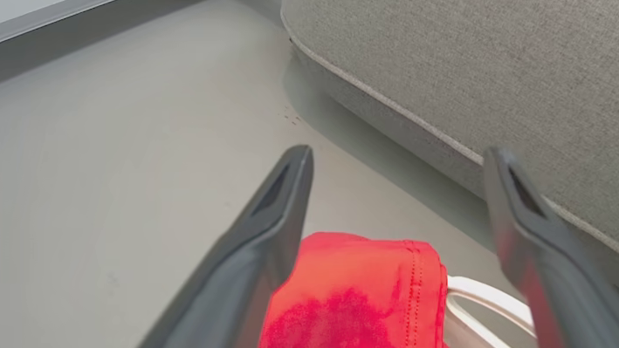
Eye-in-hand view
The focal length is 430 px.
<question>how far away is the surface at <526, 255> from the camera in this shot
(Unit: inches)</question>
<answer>about 3.0 in</answer>
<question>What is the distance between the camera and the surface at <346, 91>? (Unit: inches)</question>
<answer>about 16.6 in</answer>
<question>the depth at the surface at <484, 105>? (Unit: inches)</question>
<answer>about 12.3 in</answer>
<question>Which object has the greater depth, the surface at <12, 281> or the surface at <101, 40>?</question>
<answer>the surface at <101, 40></answer>
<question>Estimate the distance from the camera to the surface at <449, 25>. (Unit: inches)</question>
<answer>about 11.5 in</answer>
